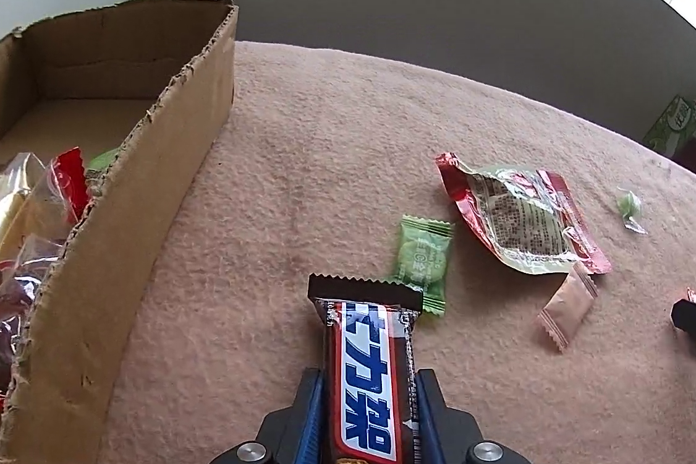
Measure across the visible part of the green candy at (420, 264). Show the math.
True span ≈ 2.2 cm
Endpoints: (395, 261), (447, 269)
Span in the image = √((447 − 395)² + (269 − 261)²) = 53 px
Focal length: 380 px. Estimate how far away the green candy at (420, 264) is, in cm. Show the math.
Distance = focal length × true span ÷ span in the image = 380 × 2.2 ÷ 53 = 15.8 cm
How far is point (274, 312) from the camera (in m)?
0.135
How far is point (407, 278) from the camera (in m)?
0.153
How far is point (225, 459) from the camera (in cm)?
7.4
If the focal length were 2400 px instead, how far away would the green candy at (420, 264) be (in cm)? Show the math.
Distance = focal length × true span ÷ span in the image = 2400 × 2.2 ÷ 53 = 99.6 cm
